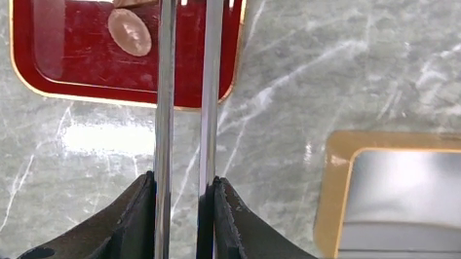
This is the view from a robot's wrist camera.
[request] How wide must the gripper open to fit around the chocolate at pixel 129,31? Report lengths in centimeters. Reply in plain English.
[reply] Edge to edge, the chocolate at pixel 129,31 spans 2.5 centimeters.
[request] Measure the chocolate at pixel 129,31 for me, longest side. Report lengths in centimeters. Reply in plain English.
[reply] The overall length of the chocolate at pixel 129,31 works out to 3.7 centimeters.
[request] how far apart the red tray at pixel 66,55 and the chocolate at pixel 129,31
Report lengths in centimeters. Reply in plain English.
[reply] A straight line from the red tray at pixel 66,55 to the chocolate at pixel 129,31 would be 5.9 centimeters long.
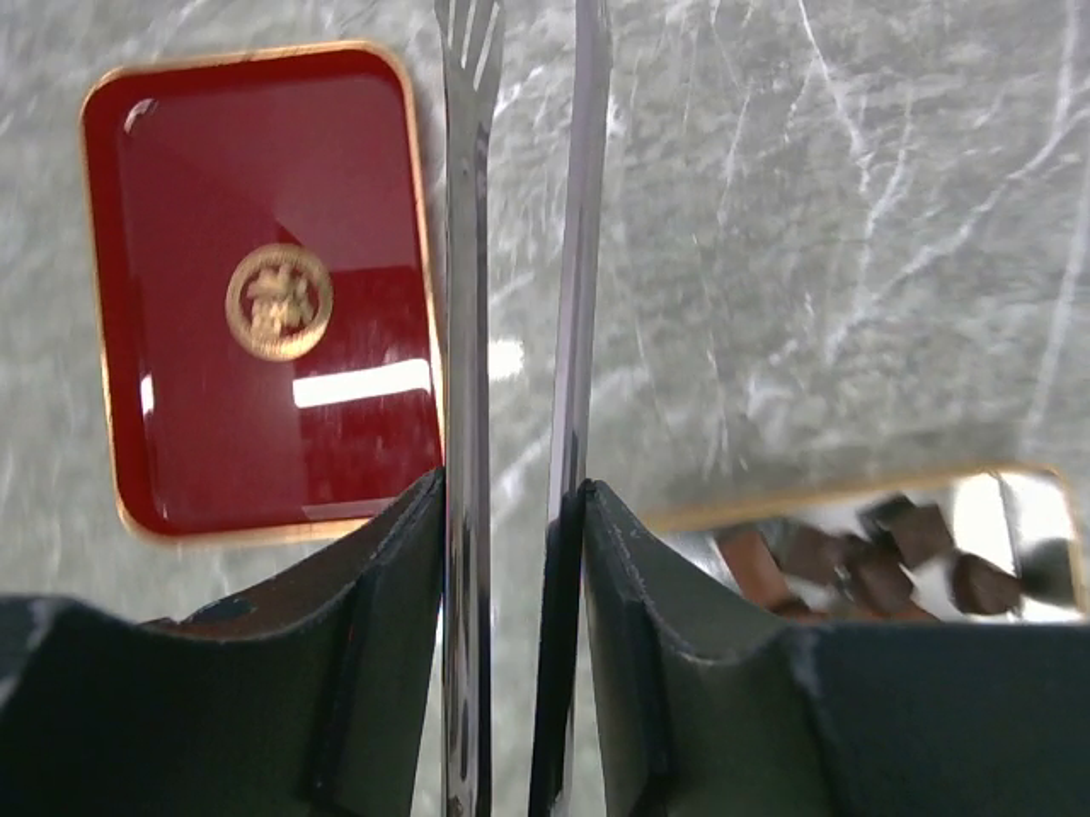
[request] How wide must the gripper open to fit around the red tray at pixel 275,373? Report lengths in centimeters. Reply in plain English.
[reply] Edge to edge, the red tray at pixel 275,373 spans 16.5 centimeters.
[request] Measure the red tray at pixel 275,373 for me, longest side. Report lengths in centimeters. Reply in plain English.
[reply] The overall length of the red tray at pixel 275,373 works out to 24.5 centimeters.
[request] how far apart the chocolate at pixel 981,588 and the red tray at pixel 275,373
Report lengths in centimeters. Reply in plain English.
[reply] A straight line from the chocolate at pixel 981,588 to the red tray at pixel 275,373 would be 37.3 centimeters long.
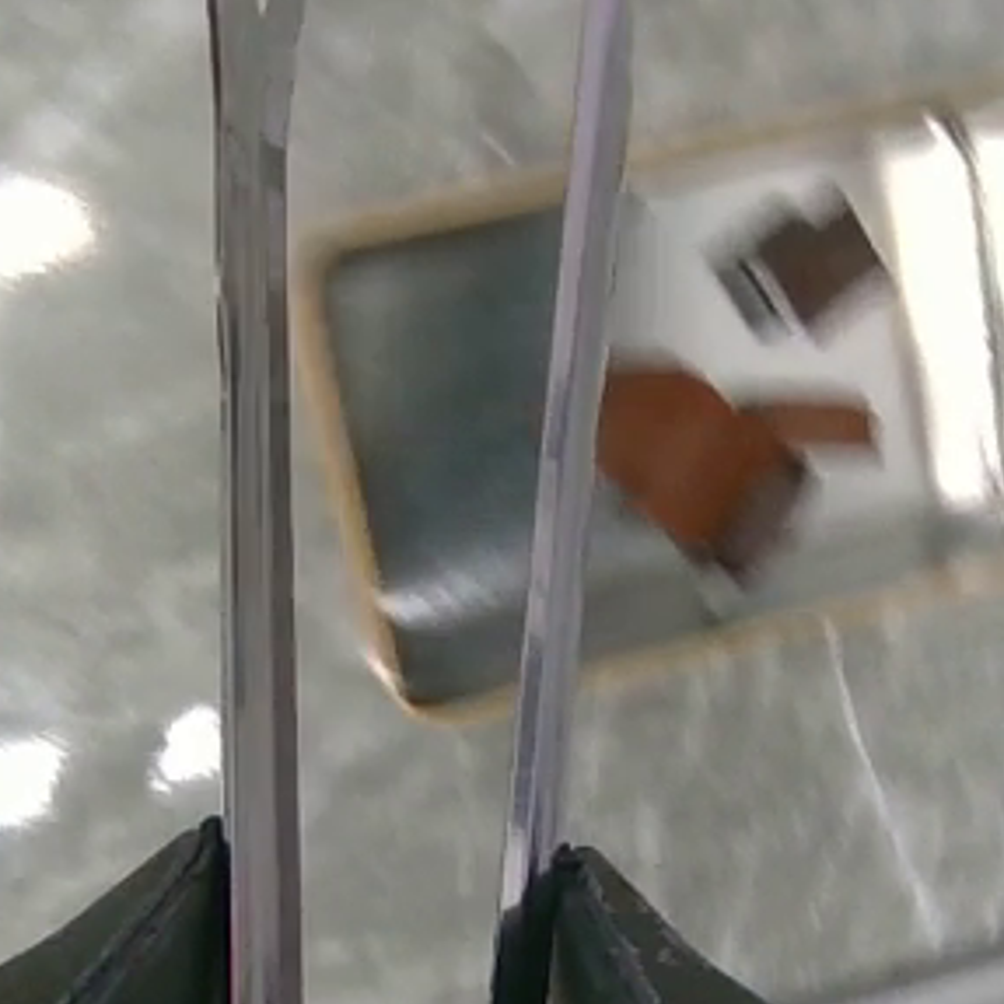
[request] How wide must the gripper open to fit around the small brown chocolate at pixel 795,267? Report lengths in centimeters. Reply in plain English.
[reply] Edge to edge, the small brown chocolate at pixel 795,267 spans 3.6 centimeters.
